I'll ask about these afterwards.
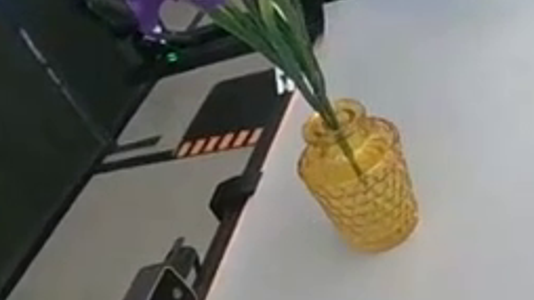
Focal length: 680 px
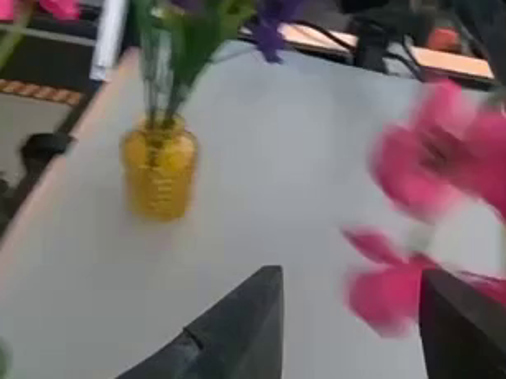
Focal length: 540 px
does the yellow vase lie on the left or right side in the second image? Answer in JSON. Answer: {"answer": "left"}
